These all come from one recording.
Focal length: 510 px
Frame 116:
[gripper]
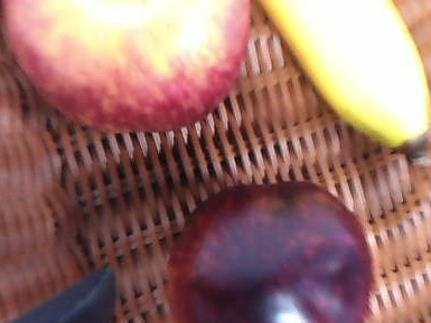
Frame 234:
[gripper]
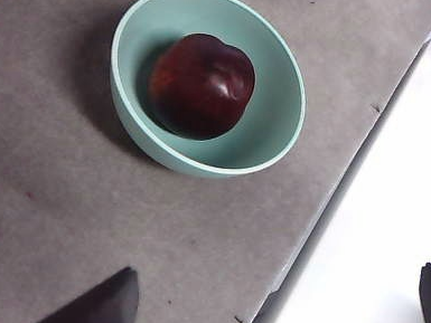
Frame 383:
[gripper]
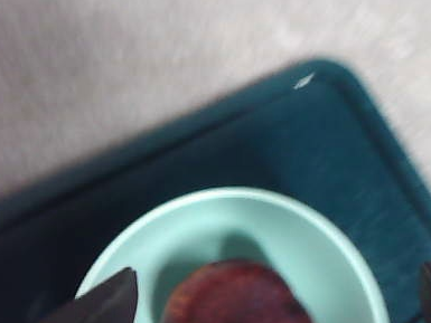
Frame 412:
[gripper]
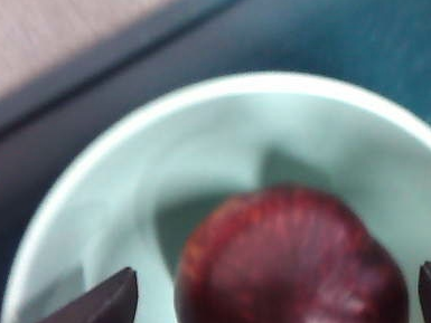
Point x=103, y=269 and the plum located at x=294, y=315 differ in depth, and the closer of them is the plum located at x=294, y=315.
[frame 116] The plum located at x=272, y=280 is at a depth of 130 millimeters.
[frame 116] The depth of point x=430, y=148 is 188 millimeters.
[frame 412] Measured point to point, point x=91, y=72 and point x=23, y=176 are 41 millimeters apart.
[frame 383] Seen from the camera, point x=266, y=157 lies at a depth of 277 millimeters.
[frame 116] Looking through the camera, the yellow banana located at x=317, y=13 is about 166 millimeters away.
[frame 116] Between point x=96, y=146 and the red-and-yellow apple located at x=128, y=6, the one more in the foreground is the red-and-yellow apple located at x=128, y=6.
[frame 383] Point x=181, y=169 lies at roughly 266 millimeters from the camera.
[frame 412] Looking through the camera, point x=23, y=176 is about 176 millimeters away.
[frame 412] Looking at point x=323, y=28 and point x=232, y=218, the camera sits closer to point x=232, y=218.
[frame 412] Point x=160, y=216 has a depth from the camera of 173 millimeters.
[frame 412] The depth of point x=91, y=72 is 182 millimeters.
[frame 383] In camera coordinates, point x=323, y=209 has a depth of 275 millimeters.
